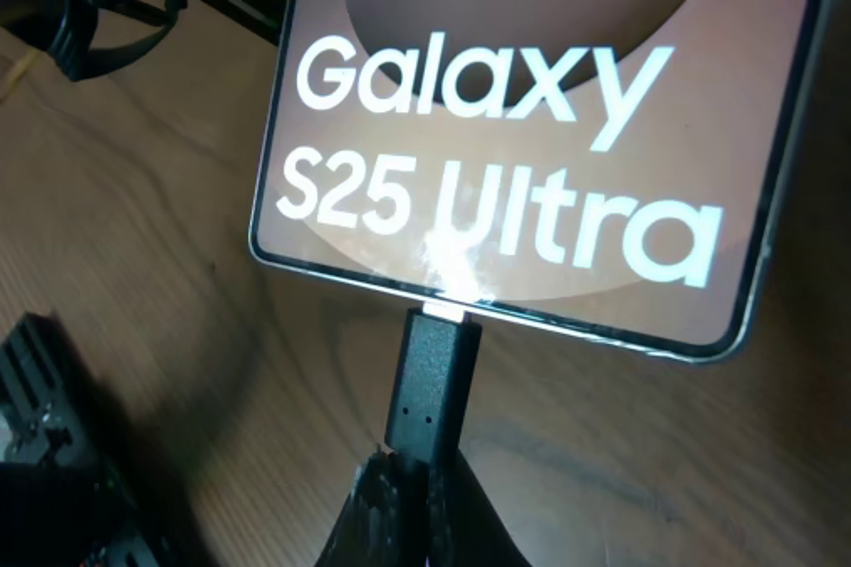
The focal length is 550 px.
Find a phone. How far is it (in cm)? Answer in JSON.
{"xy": [527, 150], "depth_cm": 7.7}
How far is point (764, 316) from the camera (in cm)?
24.0
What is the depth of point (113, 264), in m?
0.448
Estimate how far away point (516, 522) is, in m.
0.254
